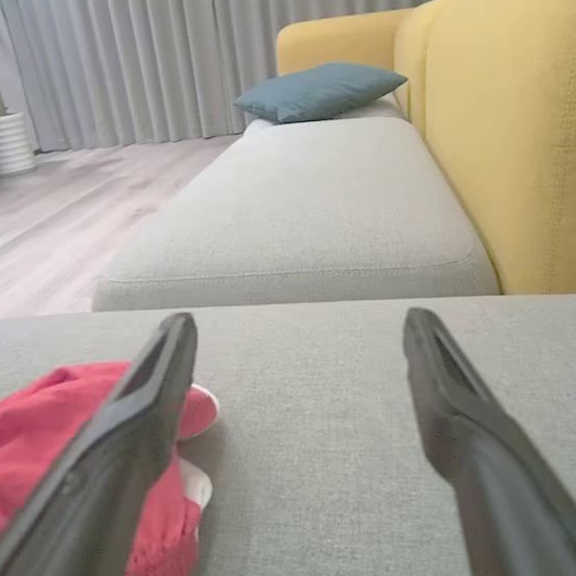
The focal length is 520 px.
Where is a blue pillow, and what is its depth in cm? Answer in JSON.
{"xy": [303, 96], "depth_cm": 166.0}
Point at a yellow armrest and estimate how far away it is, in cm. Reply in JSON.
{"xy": [336, 39], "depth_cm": 266.7}
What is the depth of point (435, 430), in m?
0.09
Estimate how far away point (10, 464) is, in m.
0.21
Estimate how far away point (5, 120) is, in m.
3.14
